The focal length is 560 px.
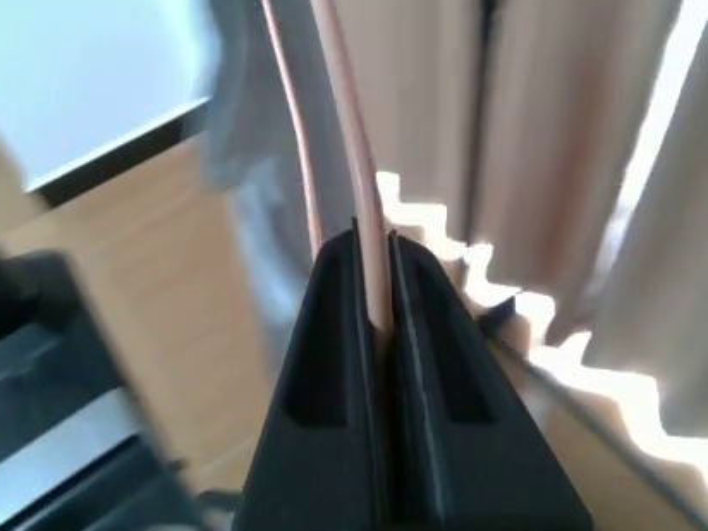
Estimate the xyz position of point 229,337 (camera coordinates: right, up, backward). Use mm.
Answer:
(-315, -182, -1390)

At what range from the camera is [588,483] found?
3.352ft

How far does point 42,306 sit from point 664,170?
0.783 meters

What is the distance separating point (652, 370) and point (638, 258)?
283 millimetres

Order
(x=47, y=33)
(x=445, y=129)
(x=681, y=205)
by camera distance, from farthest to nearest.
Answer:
(x=47, y=33) > (x=445, y=129) > (x=681, y=205)

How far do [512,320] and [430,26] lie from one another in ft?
2.159

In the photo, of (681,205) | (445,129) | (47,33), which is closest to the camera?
(681,205)

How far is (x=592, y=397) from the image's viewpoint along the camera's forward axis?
3.647 ft

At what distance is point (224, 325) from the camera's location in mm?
1413

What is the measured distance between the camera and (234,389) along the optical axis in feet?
4.282

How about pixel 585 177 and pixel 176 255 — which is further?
pixel 176 255

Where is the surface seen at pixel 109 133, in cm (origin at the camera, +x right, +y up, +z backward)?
(-82.7, 44.6, -184.6)

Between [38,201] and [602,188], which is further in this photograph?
[38,201]

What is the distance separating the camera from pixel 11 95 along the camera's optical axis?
62.94 inches

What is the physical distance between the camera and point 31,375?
479 millimetres

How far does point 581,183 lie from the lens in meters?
0.896

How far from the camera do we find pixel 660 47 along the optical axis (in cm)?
68.6

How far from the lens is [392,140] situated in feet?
3.879

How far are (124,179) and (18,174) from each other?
1.566 ft

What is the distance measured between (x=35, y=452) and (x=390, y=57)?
85.7 cm

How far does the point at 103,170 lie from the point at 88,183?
2.57 inches

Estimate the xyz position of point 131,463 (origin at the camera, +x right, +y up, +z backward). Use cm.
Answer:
(-17.6, -15.6, -42.7)

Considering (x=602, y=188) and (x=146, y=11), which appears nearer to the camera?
(x=602, y=188)
